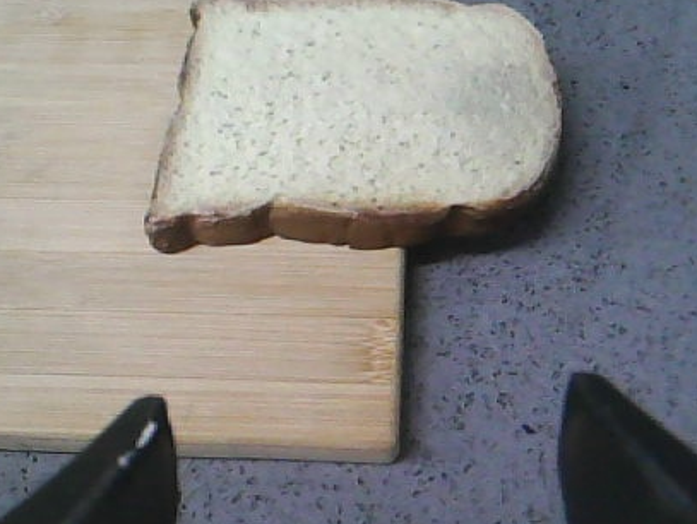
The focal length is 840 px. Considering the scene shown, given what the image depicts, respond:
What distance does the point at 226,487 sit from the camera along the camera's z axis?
26.2 cm

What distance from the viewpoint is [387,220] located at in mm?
272

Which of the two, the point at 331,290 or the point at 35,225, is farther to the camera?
the point at 35,225

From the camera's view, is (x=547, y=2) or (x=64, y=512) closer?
(x=64, y=512)

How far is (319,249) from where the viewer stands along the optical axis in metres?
0.287

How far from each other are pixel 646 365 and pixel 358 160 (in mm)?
115

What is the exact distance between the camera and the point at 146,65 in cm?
33.8

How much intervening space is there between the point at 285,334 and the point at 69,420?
0.227ft

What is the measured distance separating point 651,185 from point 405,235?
0.101 metres

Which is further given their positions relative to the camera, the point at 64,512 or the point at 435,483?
the point at 435,483

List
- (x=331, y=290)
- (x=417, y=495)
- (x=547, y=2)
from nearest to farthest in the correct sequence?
(x=417, y=495) → (x=331, y=290) → (x=547, y=2)

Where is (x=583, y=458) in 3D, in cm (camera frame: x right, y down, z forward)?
(2.9, 2.4, 10.5)

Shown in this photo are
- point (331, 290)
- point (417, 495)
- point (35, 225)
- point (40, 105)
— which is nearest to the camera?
point (417, 495)

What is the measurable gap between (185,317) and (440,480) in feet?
0.313

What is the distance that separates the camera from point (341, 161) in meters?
0.284

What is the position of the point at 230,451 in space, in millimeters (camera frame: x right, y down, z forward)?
(-36, 57, 258)

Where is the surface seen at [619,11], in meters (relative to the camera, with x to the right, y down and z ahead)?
(0.117, -0.109, 0.360)

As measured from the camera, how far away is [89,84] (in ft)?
1.098

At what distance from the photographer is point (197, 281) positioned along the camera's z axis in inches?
11.14

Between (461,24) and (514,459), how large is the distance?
160 millimetres

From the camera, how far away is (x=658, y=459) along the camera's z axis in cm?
8.9

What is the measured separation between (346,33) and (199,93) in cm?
6.0

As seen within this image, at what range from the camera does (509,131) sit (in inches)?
11.29
